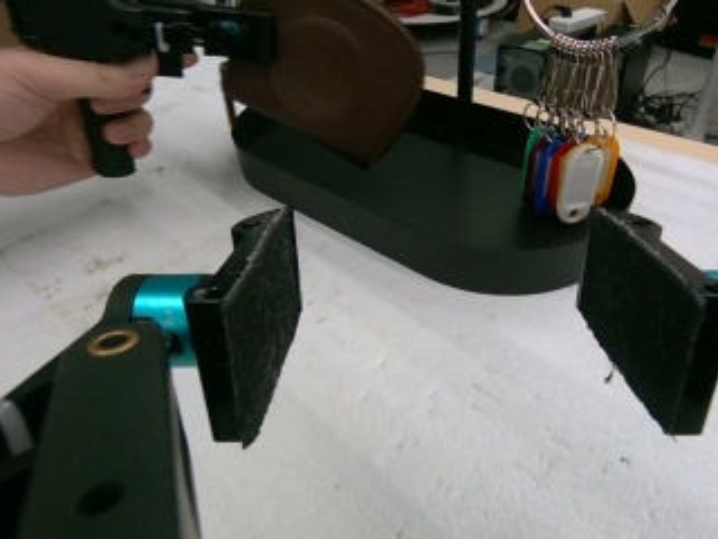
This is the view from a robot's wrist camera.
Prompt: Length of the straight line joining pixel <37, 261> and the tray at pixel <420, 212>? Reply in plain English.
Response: The 3D distance between pixel <37, 261> and the tray at pixel <420, 212> comes to 23.8 centimetres.

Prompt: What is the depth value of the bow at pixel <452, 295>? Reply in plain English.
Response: No bow in view, so I can't say.

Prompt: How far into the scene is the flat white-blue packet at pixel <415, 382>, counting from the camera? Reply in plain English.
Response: There isn't a flat white-blue packet in this view.

